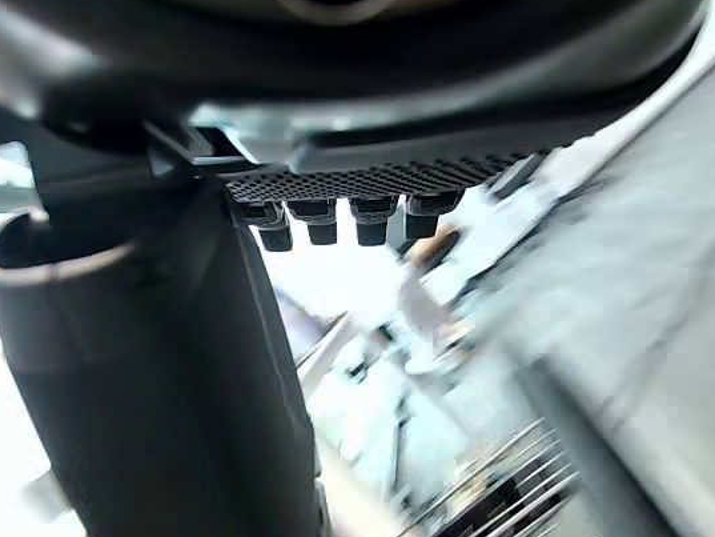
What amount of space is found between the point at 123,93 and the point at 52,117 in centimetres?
1.0

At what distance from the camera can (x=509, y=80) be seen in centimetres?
4.7

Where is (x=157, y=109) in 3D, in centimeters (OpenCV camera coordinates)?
(-2.3, -1.8, 4.8)

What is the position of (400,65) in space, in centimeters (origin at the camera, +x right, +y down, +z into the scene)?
(0.5, -2.2, 4.5)

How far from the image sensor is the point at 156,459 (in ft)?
0.174

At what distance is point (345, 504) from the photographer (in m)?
0.563

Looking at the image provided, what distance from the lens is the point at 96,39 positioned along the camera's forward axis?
0.041 metres

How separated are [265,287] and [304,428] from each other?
29mm

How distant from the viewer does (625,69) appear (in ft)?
0.160

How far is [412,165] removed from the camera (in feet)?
0.216

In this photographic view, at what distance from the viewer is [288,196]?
81 millimetres

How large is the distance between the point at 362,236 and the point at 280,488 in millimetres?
85

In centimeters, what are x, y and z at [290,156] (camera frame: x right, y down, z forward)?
(-1.0, -1.6, 6.1)

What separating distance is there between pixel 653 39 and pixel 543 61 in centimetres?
1.3

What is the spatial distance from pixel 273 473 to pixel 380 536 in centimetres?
61.4

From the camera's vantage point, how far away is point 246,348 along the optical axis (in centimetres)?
6.0

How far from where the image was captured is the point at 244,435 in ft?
0.196
